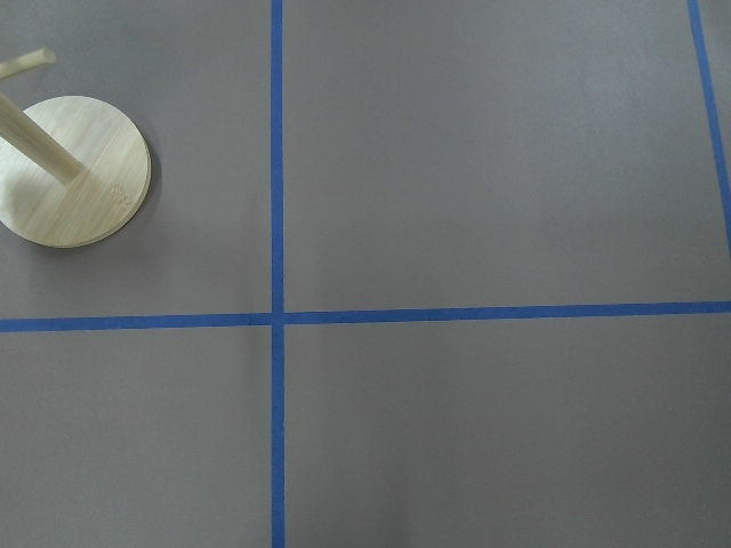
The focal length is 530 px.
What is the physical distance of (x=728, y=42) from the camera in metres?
0.497

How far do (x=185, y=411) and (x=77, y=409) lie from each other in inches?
3.19

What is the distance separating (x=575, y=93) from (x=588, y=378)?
0.252m

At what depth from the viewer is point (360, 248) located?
439mm

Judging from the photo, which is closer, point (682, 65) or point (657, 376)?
point (657, 376)

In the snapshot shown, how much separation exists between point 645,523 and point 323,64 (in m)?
0.461

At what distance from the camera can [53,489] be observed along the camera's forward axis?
392 mm

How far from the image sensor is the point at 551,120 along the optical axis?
470 millimetres

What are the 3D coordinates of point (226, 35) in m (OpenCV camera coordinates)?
(-0.122, -0.211, 0.463)

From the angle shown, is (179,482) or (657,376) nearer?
(179,482)

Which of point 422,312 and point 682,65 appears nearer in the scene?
point 422,312

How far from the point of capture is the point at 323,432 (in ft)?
1.352

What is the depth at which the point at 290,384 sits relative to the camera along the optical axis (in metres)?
0.417

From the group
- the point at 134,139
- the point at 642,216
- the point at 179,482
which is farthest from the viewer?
the point at 642,216

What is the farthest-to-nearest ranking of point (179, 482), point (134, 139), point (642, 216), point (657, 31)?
point (657, 31) > point (642, 216) > point (134, 139) > point (179, 482)

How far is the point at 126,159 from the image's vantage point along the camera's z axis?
426 mm

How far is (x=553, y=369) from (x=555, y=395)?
2.1 centimetres

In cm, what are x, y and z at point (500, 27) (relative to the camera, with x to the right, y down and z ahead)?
(12.2, -22.7, 48.3)

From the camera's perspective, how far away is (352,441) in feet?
1.353

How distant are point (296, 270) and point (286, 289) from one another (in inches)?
0.70

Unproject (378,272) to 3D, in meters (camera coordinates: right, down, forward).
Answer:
(0.010, -0.004, 0.436)

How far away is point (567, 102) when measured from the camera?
0.474m

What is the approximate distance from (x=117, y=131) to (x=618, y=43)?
44.8 cm
